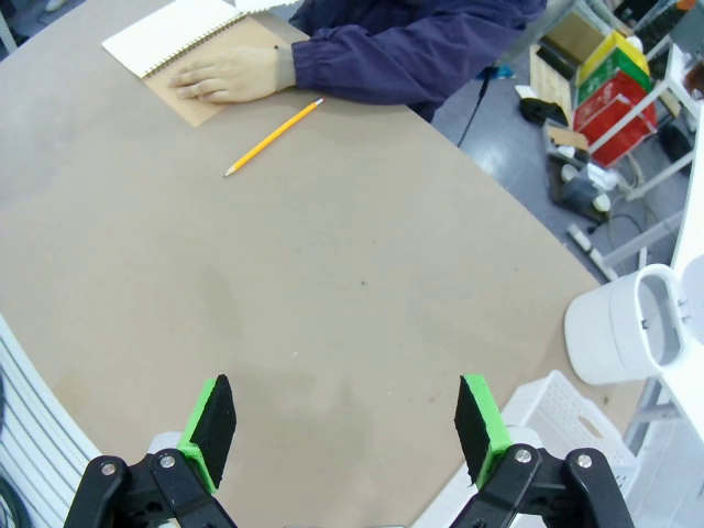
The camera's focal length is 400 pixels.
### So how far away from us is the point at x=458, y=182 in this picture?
about 524 mm

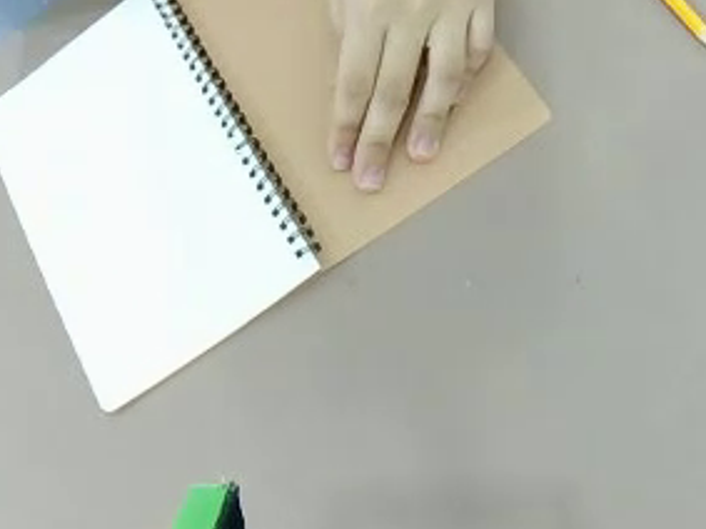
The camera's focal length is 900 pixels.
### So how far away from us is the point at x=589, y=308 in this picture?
about 410 mm

